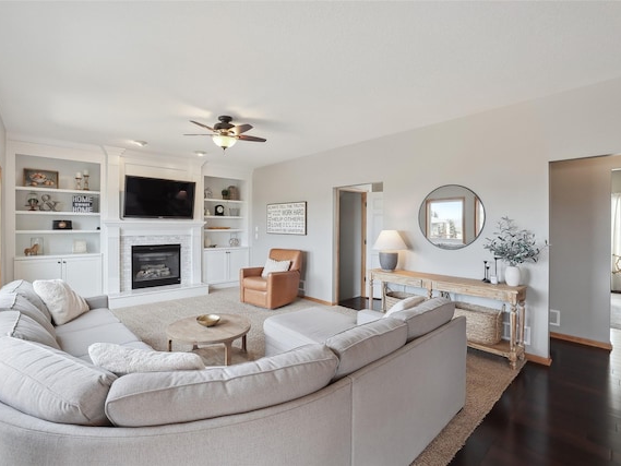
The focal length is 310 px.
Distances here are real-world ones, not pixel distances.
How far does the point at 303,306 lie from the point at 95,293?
11.1ft

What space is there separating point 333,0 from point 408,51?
0.78m

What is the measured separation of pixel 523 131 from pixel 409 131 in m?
1.29

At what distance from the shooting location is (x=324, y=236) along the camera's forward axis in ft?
17.4

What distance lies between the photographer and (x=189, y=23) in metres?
1.95

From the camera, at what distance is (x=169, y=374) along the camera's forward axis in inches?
41.4

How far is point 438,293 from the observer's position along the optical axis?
3815mm

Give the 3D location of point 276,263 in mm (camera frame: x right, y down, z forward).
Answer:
(-601, 534, 5459)

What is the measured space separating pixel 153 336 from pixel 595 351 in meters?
4.83

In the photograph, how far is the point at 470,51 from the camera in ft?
7.54

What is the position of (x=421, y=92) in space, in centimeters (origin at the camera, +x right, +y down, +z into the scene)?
(104, -132, 298)

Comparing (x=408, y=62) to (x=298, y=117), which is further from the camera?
(x=298, y=117)

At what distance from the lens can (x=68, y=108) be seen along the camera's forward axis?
3.35 meters

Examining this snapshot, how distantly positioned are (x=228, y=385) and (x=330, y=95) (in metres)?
2.75

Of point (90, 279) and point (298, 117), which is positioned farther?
point (90, 279)

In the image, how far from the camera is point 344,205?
5.81 m

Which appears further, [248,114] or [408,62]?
[248,114]

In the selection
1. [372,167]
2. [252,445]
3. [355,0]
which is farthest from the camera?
[372,167]

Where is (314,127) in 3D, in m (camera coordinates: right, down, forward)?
(0.05, -1.34, 3.99)

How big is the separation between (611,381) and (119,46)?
15.5 ft

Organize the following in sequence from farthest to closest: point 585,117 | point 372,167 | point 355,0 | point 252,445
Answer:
point 372,167, point 585,117, point 355,0, point 252,445

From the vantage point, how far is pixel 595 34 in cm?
213

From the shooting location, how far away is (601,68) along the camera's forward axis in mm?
2581
